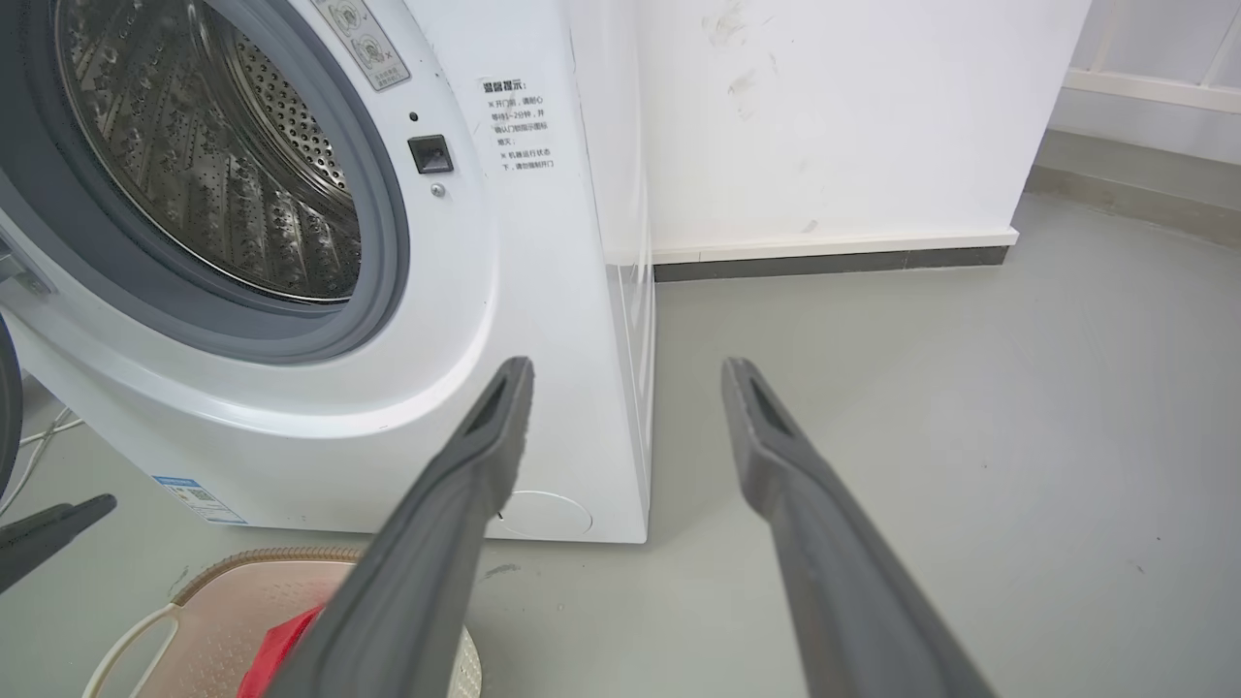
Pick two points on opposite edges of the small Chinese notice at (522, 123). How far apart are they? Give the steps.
Real size ~ 3.2 cm
Endpoints: (491, 130), (547, 118)
Size in pixels = sqrt((547 - 491)**2 + (130 - 118)**2) = 57 px
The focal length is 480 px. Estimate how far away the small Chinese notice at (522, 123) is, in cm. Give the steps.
Depth = focal length * real size / size in pixels = 480 * 3.2 / 57 = 26.9 cm
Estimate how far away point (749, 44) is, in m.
0.721
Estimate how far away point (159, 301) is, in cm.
41.0
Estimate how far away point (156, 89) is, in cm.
51.1
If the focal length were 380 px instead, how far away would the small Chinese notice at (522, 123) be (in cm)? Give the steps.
Depth = focal length * real size / size in pixels = 380 * 3.2 / 57 = 21.3 cm
